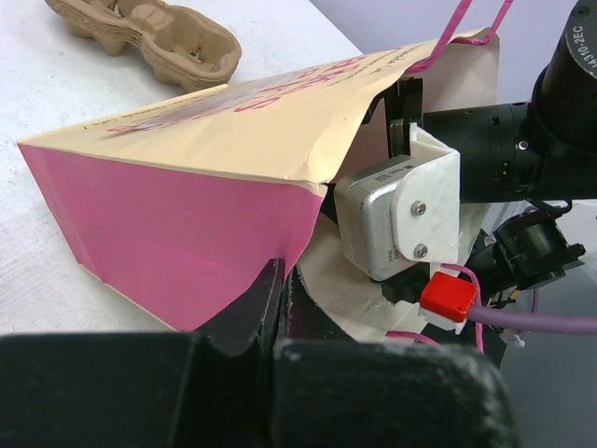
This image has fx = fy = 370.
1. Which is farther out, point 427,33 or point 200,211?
Point 427,33, by depth.
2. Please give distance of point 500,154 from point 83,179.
approx 235 mm
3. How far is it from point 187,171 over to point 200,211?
Looks like 18 mm.
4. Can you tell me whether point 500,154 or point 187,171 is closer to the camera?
Point 187,171 is nearer the lens.
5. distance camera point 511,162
190 mm from the camera.
